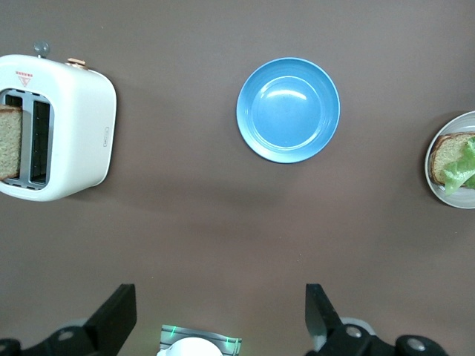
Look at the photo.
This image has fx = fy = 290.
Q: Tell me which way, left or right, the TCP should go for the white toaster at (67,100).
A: Left.
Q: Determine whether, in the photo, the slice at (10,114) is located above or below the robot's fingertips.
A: Above.
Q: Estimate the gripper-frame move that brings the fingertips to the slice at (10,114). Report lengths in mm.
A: 328 millimeters to the left, then 137 millimeters up, then 268 millimeters forward.
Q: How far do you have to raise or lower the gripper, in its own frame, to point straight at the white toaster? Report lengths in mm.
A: 160 millimeters up.
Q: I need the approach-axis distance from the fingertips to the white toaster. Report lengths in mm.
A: Approx. 281 millimeters.
